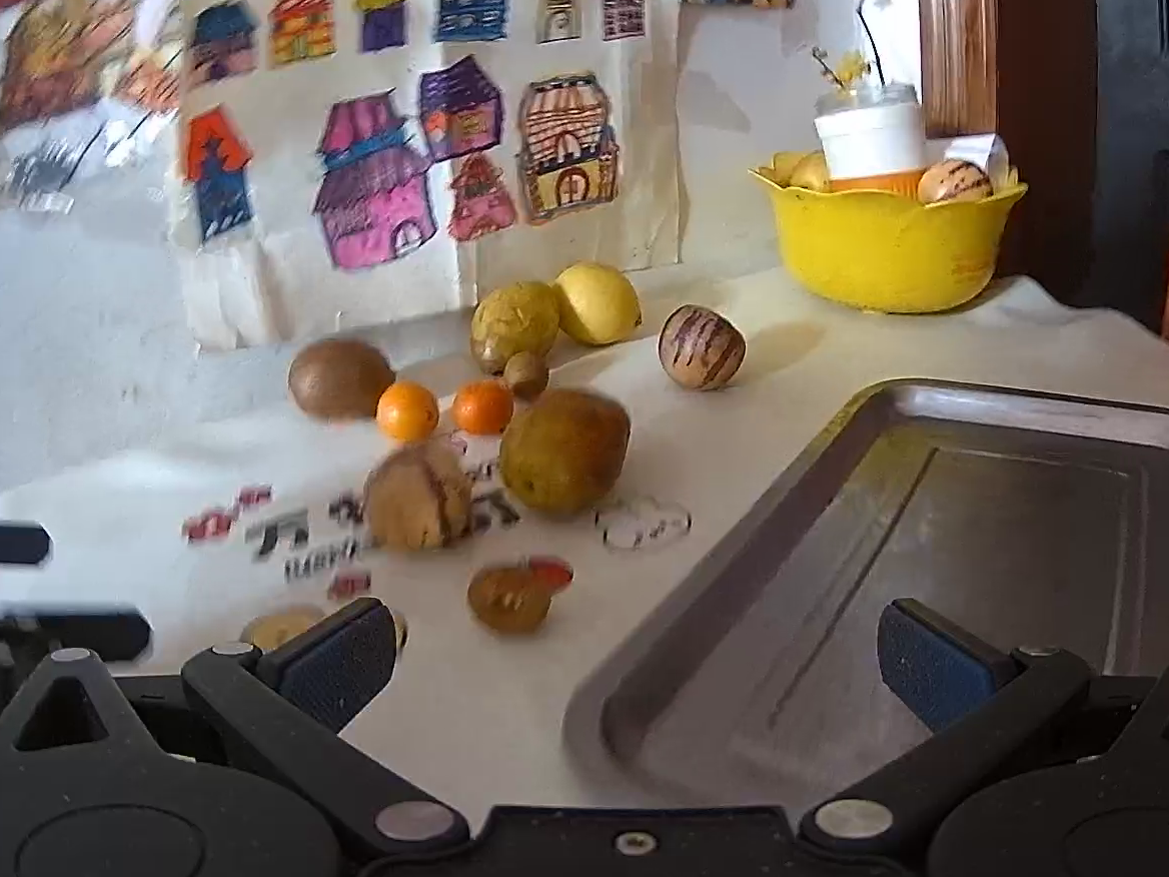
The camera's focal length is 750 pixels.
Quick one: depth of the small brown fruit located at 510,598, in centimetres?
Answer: It's 24.9 centimetres away.
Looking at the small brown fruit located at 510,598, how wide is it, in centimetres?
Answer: Close to 3.0 centimetres.
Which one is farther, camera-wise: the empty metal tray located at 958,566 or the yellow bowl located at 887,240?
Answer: It's the yellow bowl.
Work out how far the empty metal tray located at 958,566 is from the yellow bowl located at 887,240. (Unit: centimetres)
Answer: About 26.5 centimetres.
